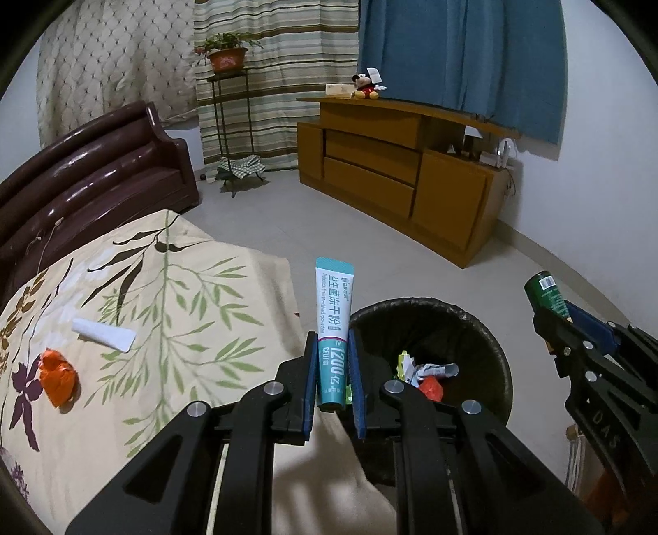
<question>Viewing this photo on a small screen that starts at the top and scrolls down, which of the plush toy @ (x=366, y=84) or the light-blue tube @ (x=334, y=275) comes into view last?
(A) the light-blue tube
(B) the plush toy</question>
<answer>A</answer>
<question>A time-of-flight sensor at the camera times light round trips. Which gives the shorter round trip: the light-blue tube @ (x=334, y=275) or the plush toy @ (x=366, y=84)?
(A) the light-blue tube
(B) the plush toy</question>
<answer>A</answer>
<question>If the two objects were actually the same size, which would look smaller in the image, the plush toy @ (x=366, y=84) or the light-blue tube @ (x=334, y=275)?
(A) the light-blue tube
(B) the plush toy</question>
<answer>B</answer>
